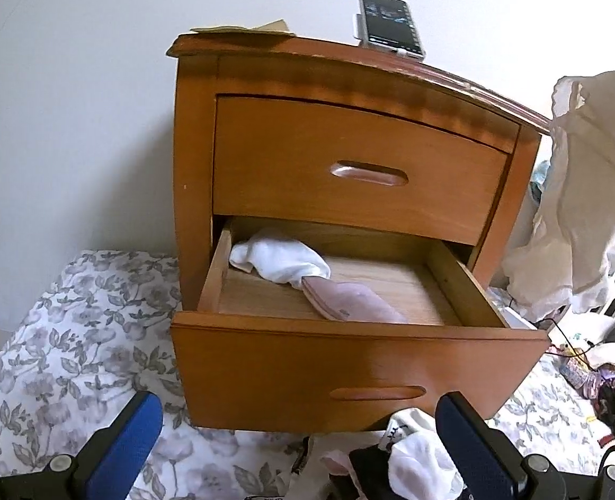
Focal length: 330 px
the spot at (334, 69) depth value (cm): 31.9
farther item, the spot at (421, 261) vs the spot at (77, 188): spot at (77, 188)
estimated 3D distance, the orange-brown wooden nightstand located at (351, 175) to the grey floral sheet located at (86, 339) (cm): 55.0
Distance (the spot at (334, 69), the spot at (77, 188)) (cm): 75.9
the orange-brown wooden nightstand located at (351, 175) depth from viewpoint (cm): 38.8
